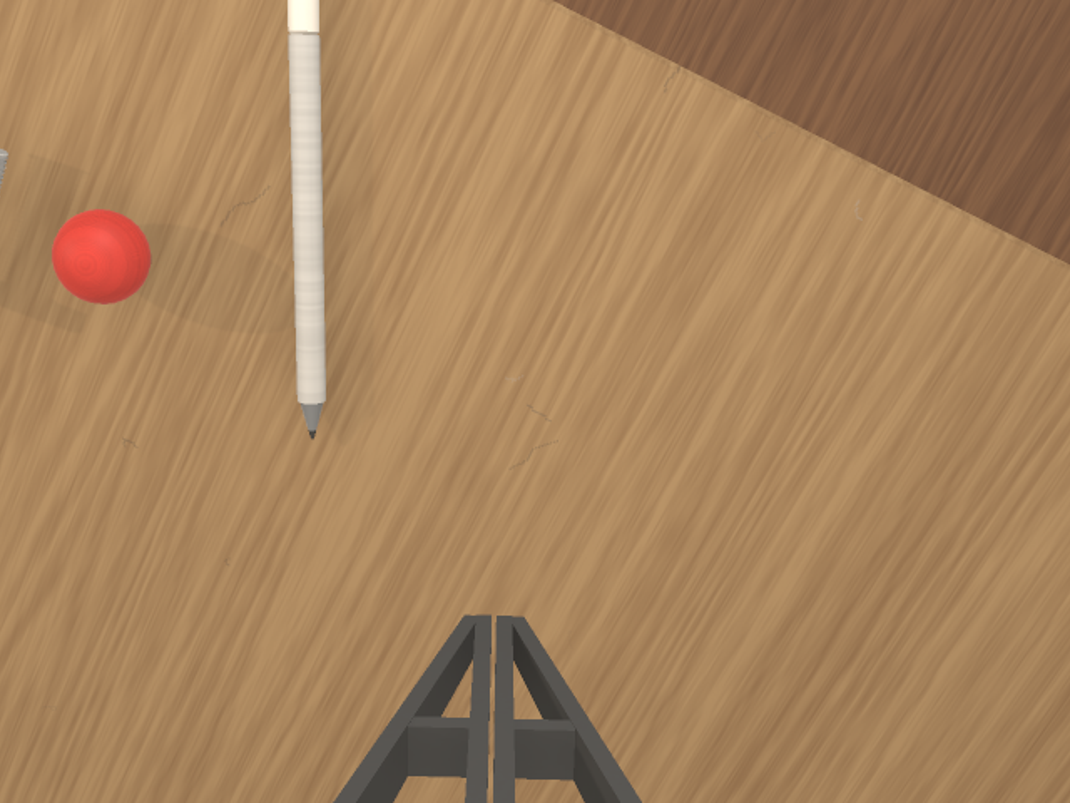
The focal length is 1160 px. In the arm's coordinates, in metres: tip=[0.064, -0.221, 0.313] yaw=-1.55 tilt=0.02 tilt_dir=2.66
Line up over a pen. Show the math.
Pen: pixel (306, 206)
Going straight down, the gripper lands at: (508, 304)
Offset right in the picture ≈ -0.063 m
Offset up in the picture ≈ 0.031 m
Picture right, in the arm's axes = (cos(yaw), sin(yaw)) = (cos(-1.55), sin(-1.55)) = (0.021, -1.000)
Picture up, in the arm's axes = (-sin(yaw), cos(yaw)) = (1.000, 0.021)
Move = offset right * picture right + offset up * picture up = -0.063 * (0.021, -1.000) + 0.031 * (1.000, 0.021) = (0.030, 0.064) m
New position = tip + move = (0.064, -0.221) + (0.030, 0.064) = (0.094, -0.157) m
Distance to move = sqrt(0.030^2 + 0.064^2) = 0.071 m
Lined up before moving (within 0.02 m)? 0.071 >= 0.02, so no
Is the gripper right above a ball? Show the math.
Ball: pixel (101, 256)
Going straight down, the gripper lands at: (508, 304)
Offset right in the picture ≈ -0.123 m
Offset up in the picture ≈ 0.018 m
Picture right, in the arm's axes = (cos(yaw), sin(yaw)) = (cos(-1.55), sin(-1.55)) = (0.021, -1.000)
Picture up, in the arm's axes = (-sin(yaw), cos(yaw)) = (1.000, 0.021)
Move = offset right * picture right + offset up * picture up = -0.123 * (0.021, -1.000) + 0.018 * (1.000, 0.021) = (0.015, 0.123) m
New position = tip + move = (0.064, -0.221) + (0.015, 0.123) = (0.079, -0.098) m
Distance to move = sqrt(0.015^2 + 0.123^2) = 0.124 m
Lined up (within 0.02 m)? 0.124 >= 0.02, so no
